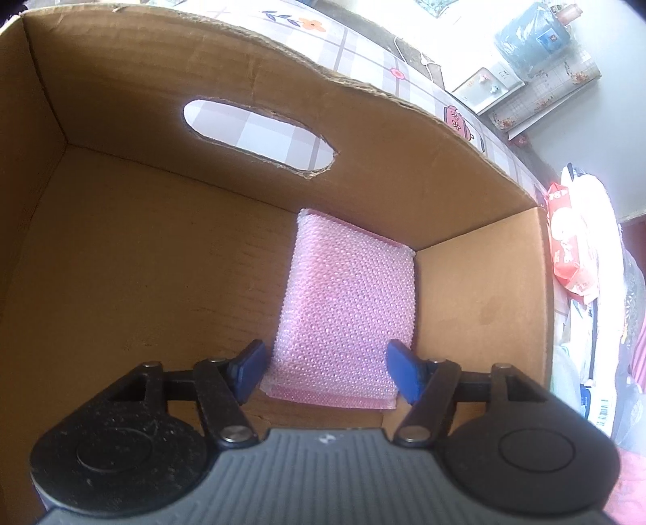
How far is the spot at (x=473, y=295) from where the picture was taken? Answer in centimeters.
15.5 cm

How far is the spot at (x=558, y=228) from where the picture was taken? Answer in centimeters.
36.4 cm

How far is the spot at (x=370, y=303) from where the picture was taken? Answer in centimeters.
16.8 cm

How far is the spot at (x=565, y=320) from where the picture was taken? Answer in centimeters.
35.8 cm

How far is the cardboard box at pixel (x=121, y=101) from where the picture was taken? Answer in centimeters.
10.5 cm

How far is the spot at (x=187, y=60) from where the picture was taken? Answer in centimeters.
8.8 cm

